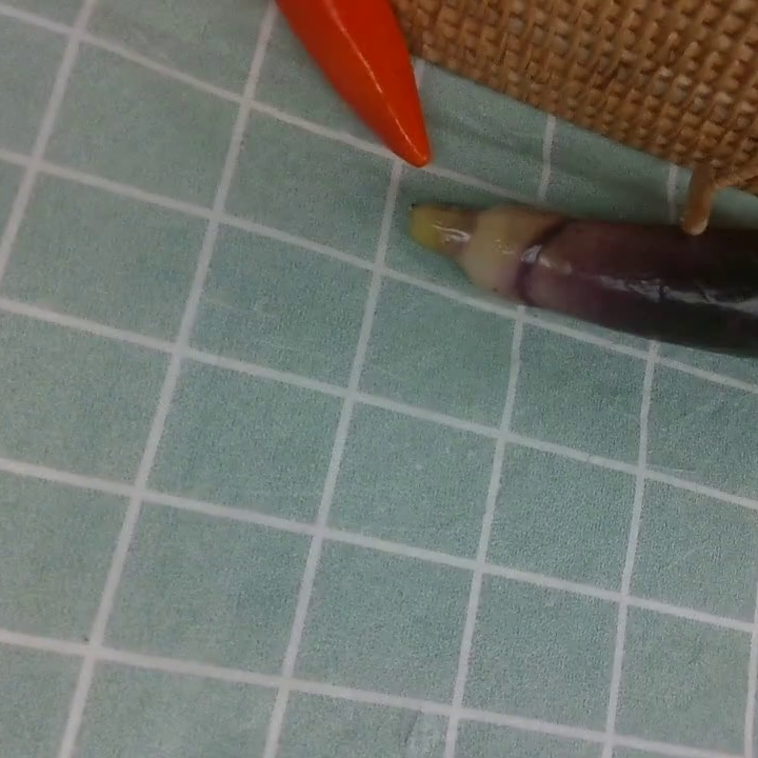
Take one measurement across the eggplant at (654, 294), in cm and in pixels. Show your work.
True size ≈ 3.5 cm
Edge pixels: (651, 338), (661, 224)
Size in pixels = sqrt((661 - 651)^2 + (338 - 224)^2) = 114 px
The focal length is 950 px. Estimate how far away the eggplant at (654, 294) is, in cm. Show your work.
Depth = focal length * true size / size in pixels = 950 * 3.5 / 114 = 29.2 cm
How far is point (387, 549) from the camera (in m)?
0.28
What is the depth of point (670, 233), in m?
0.29
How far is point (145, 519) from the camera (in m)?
0.25
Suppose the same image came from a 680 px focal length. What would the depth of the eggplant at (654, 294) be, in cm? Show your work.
Depth = focal length * true size / size in pixels = 680 * 3.5 / 114 = 20.9 cm
